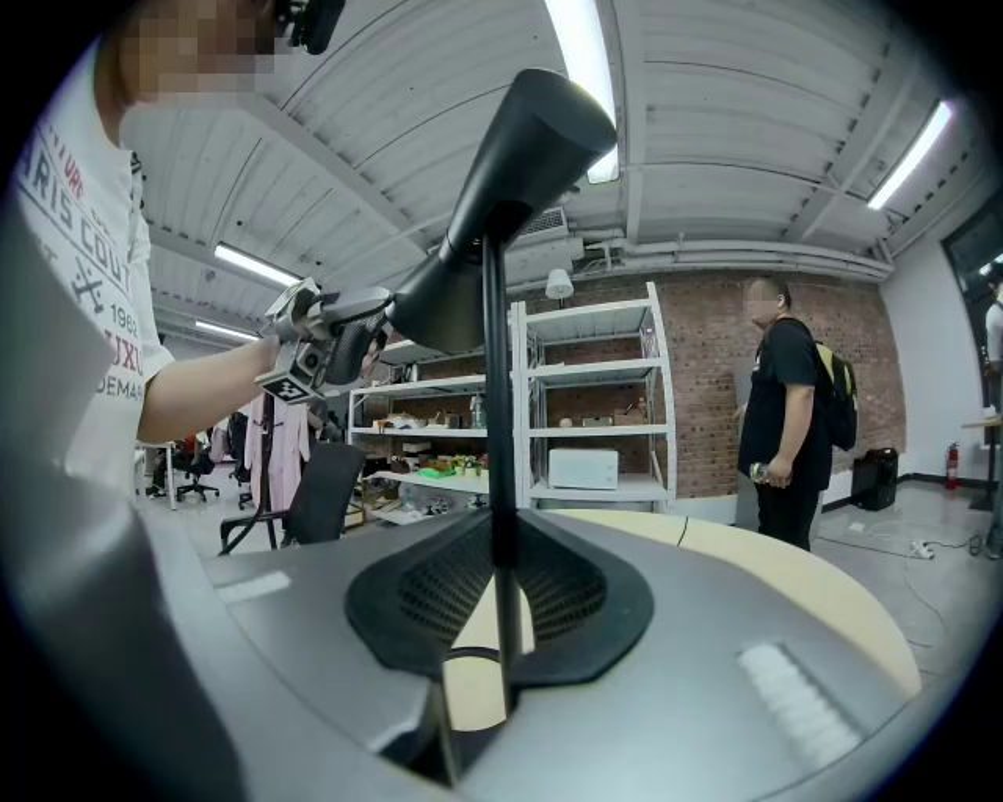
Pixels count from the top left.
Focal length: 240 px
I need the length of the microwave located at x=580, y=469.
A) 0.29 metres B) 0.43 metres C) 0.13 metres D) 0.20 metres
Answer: B
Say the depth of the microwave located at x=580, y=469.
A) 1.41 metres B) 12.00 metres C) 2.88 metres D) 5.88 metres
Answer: A
